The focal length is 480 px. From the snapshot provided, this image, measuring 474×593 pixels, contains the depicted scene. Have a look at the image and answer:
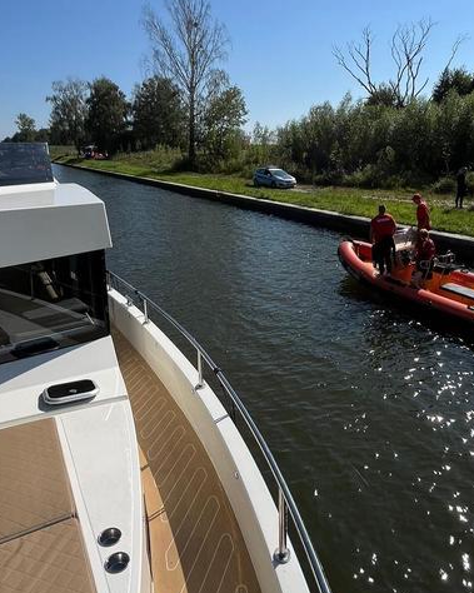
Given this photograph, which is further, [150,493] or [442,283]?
[442,283]

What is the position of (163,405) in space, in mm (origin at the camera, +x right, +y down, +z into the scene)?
(-805, 1195, 5629)

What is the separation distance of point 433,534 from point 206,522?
261 centimetres

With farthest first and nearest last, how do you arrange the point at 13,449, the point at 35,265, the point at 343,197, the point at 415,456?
the point at 343,197
the point at 415,456
the point at 35,265
the point at 13,449

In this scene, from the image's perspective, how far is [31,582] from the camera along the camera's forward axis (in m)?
2.51

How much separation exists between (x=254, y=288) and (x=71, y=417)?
924 centimetres

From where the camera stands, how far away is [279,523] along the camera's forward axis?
126 inches

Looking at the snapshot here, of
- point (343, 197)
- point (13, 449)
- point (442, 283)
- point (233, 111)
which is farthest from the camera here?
point (233, 111)

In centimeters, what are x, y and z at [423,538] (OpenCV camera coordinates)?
(195, 247, 514)

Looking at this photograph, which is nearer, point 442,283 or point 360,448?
point 360,448

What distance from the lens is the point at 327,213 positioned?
19220 mm

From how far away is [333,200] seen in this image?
21.7 m

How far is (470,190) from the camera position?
20.6 m

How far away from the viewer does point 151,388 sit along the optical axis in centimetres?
599

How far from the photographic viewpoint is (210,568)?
3.76 m

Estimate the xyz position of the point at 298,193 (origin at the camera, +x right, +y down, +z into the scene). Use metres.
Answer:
(3.34, -5.61, 25.19)

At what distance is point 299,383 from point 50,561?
5773 millimetres

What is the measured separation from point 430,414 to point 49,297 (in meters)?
5.50

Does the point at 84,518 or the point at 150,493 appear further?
the point at 150,493

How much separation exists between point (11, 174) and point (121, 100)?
73.8 m

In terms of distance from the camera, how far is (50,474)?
3116mm

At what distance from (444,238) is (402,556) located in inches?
461

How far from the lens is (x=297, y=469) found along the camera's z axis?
6.17 metres
